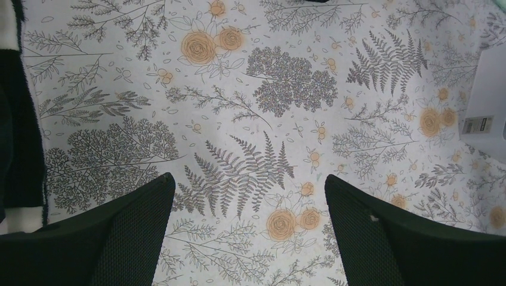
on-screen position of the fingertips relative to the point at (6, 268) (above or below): Above
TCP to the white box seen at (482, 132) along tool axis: 0.183m
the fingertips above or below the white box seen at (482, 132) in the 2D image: Below
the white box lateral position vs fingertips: Right 0.350m
